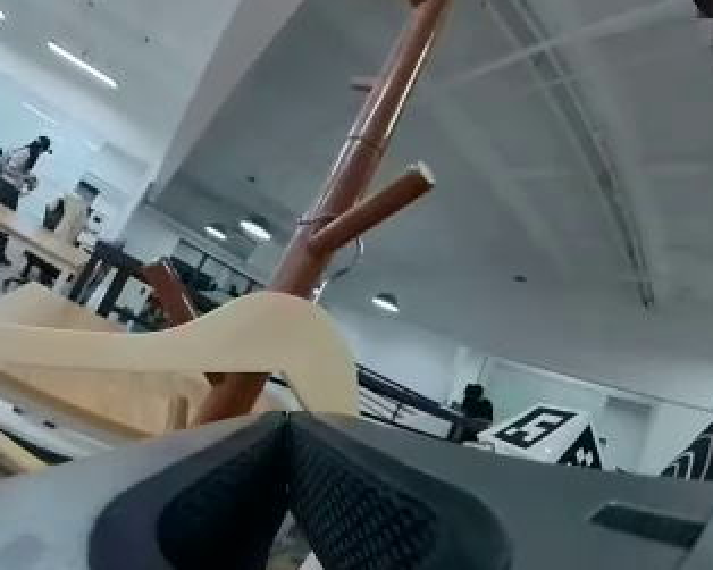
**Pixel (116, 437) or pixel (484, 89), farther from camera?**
pixel (484, 89)

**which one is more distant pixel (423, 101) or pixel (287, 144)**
pixel (287, 144)

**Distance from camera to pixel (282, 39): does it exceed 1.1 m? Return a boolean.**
True

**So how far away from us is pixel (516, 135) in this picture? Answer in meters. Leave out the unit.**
2.84

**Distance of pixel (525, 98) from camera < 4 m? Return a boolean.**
True

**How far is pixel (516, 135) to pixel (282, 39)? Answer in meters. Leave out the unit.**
2.29

